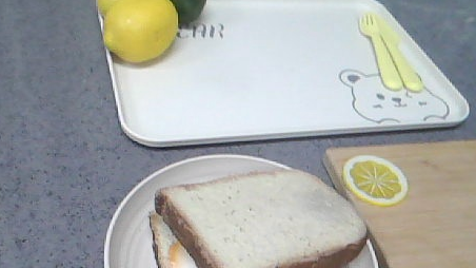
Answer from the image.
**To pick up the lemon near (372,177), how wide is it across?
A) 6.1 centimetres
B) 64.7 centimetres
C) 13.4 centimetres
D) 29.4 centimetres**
A

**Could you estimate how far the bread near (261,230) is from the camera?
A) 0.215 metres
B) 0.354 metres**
B

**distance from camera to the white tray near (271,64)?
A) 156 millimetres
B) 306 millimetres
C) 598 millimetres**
C

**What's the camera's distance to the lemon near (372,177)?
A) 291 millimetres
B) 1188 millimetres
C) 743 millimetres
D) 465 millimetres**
D

